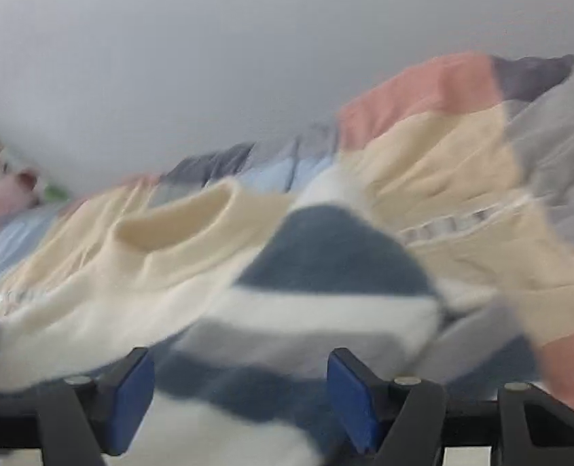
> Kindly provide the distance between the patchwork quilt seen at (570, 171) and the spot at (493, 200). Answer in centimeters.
I'd say 8.3 cm.
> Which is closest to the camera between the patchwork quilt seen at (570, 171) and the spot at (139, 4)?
The patchwork quilt seen at (570, 171) sits closer.
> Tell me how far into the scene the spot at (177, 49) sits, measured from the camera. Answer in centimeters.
171.1 cm or so.
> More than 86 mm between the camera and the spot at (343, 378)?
yes
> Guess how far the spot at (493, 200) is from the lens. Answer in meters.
It's 0.428 m away.
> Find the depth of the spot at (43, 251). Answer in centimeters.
It's about 75.5 cm away.
